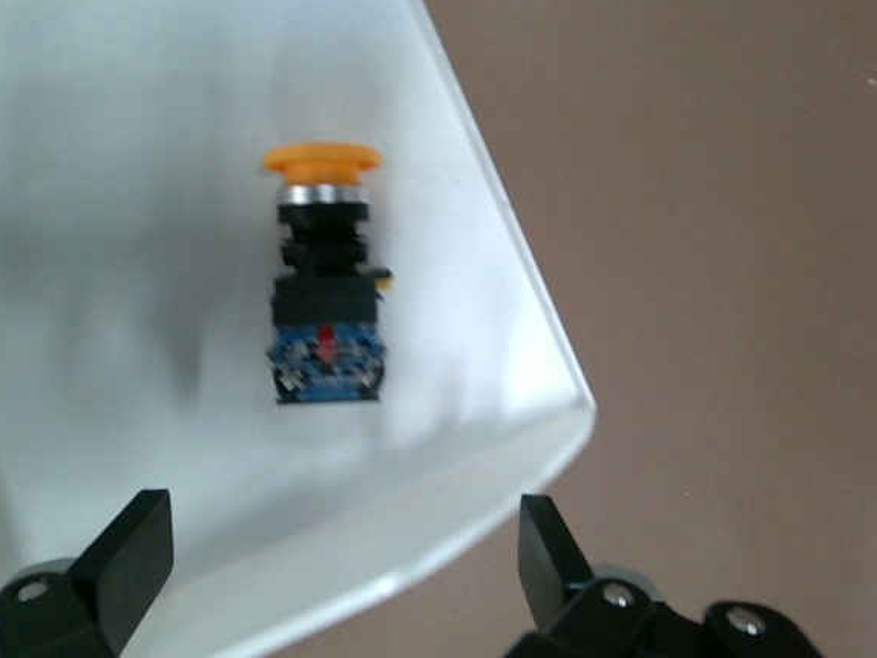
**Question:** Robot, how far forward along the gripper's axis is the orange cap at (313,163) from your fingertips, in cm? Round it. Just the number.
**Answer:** 3

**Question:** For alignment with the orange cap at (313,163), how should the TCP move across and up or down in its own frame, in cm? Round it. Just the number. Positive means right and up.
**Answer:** -1, 10

